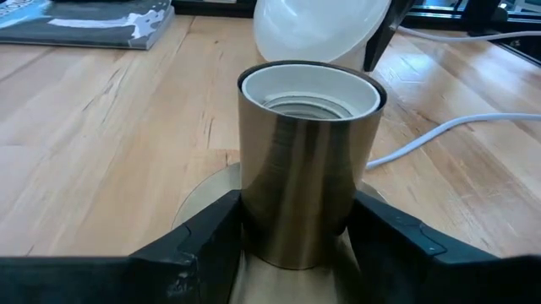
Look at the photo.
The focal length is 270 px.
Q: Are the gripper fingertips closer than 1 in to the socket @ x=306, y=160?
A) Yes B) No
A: B
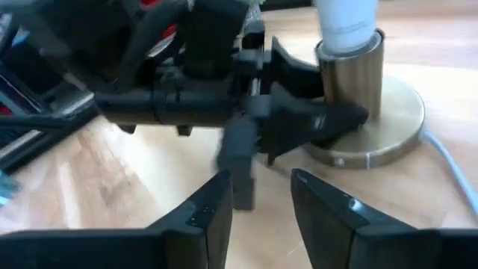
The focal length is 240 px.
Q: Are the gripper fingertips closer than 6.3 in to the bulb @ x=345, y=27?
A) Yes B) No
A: A
